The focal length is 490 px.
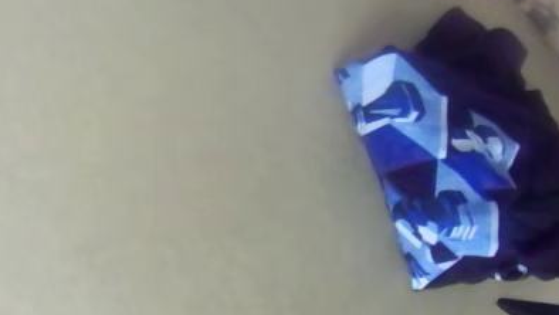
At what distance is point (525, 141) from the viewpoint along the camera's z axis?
13.23 inches

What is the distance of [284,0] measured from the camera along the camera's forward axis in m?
0.389

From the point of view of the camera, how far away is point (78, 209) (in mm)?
268

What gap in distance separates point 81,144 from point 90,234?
56 mm

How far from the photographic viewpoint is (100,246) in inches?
10.46

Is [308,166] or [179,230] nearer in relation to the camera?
[179,230]

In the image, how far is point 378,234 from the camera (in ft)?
1.147

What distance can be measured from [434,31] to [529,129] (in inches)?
4.74

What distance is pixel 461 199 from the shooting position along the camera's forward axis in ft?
0.965

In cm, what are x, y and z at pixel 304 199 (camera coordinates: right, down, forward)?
(1.7, 2.8, 33.3)

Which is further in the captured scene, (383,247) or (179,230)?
(383,247)

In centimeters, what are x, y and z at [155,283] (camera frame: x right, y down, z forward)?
(-7.3, 7.1, 27.1)

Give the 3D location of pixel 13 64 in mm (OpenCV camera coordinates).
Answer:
(-169, -67, 278)

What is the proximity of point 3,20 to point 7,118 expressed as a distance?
0.074 metres

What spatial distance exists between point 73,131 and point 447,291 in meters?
0.297

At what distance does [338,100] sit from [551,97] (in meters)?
0.323

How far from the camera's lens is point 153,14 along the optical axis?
33.3 centimetres

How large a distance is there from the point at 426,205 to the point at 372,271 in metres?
0.066

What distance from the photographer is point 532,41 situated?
1.817 feet

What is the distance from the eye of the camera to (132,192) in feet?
0.935
